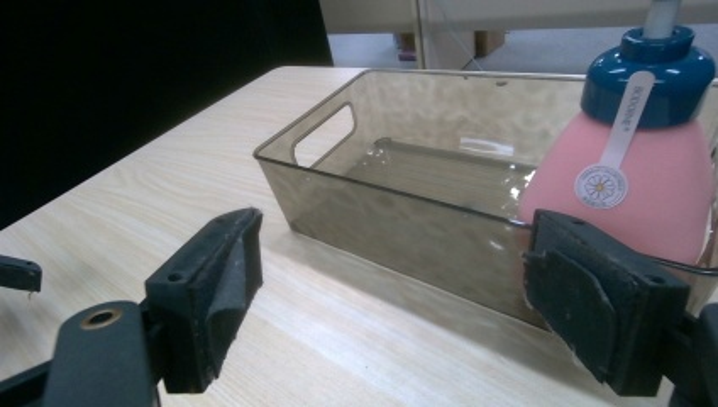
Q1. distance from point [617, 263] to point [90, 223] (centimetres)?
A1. 47.3

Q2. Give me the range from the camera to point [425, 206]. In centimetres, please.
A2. 18.8

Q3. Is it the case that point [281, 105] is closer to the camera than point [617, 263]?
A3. no

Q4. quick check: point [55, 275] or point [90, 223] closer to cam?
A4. point [55, 275]

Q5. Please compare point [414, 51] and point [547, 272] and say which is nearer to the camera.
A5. point [547, 272]

